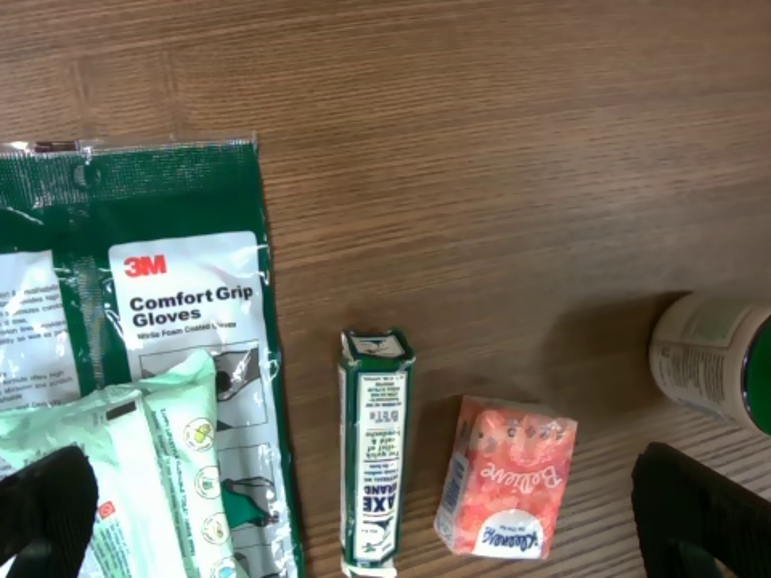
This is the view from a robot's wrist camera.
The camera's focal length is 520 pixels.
Operator: Would a robot be mistaken if it reported that the pale green sachet at pixel 100,424 appears left of the green-lidded jar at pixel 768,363 in the camera image?
Robot: no
Operator: If this image were rotated 180 degrees, on which side of the pale green sachet at pixel 100,424 would the green-lidded jar be, right or left?
Robot: left
